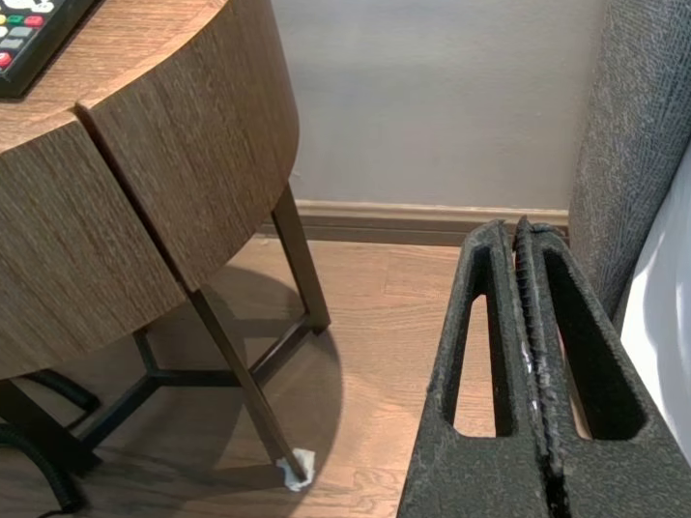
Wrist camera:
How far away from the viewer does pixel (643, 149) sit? That's 391 millimetres.
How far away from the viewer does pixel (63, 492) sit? That's 750 millimetres.
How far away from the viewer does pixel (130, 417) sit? That's 816 millimetres.
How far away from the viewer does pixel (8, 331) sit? That's 370 millimetres.
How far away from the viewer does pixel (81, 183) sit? That's 338 millimetres.
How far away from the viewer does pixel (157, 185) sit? That's 368 millimetres.
